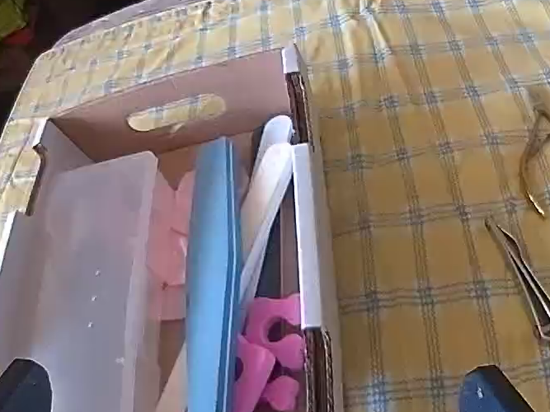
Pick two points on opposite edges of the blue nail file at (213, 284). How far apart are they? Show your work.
Real size ≈ 2.7 cm
Opposite edges: (185, 283), (237, 285)
Size in pixels = √((237 − 185)² + (285 − 283)²) = 52 px
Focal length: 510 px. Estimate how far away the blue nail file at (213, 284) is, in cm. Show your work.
Depth = focal length × real size ÷ size in pixels = 510 × 2.7 ÷ 52 = 26.5 cm
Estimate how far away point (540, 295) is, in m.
0.220
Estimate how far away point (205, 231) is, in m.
0.271
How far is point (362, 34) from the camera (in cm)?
35.8
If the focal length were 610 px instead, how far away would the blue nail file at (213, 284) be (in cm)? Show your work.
Depth = focal length × real size ÷ size in pixels = 610 × 2.7 ÷ 52 = 31.7 cm
